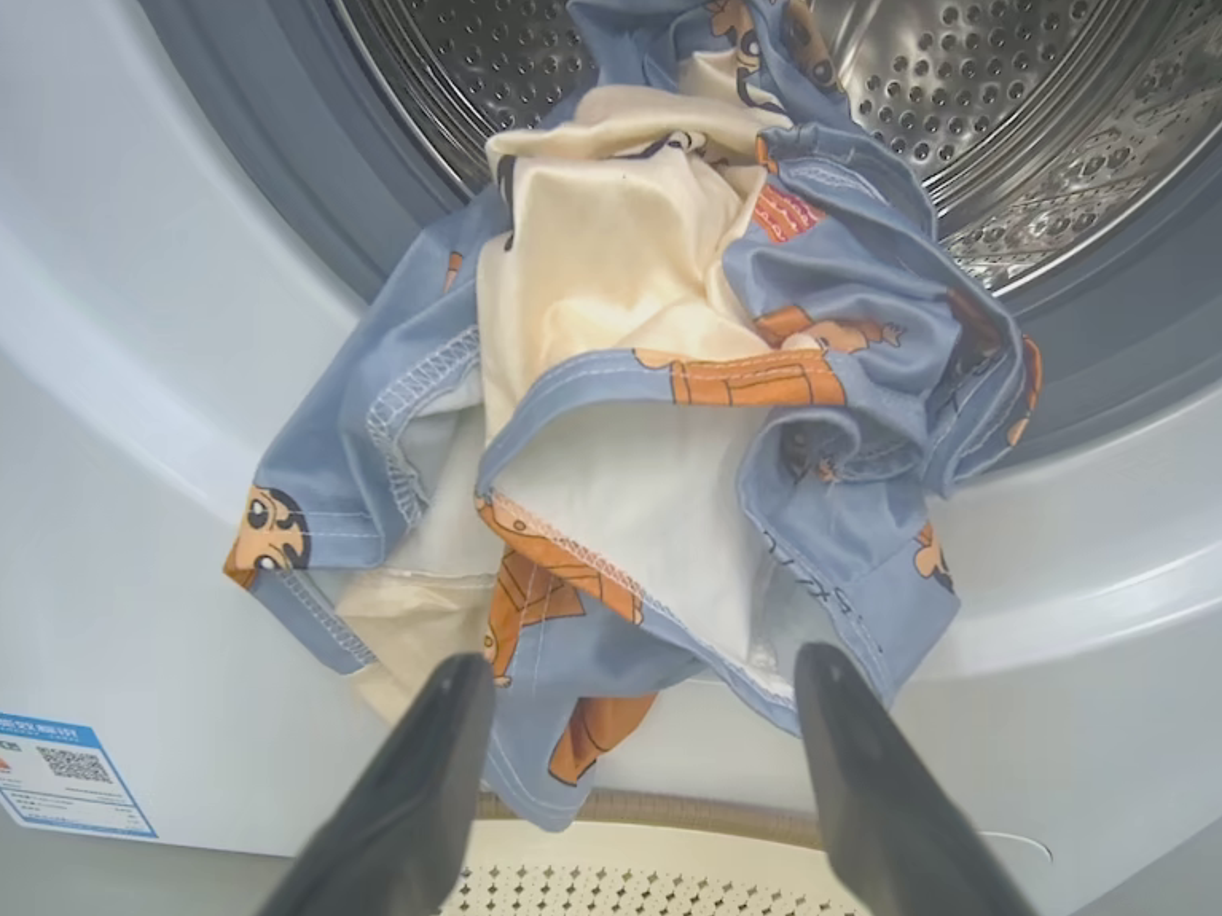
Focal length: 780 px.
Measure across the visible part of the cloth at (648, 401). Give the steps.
Real size: about 17.6 cm
Opposite edges: (416, 243), (955, 609)
Size in the image = sqrt((955 - 416)^2 + (609 - 243)^2) = 652 px
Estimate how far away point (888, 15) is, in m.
0.45
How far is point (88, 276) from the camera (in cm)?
19.2
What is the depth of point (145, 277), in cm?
19.4
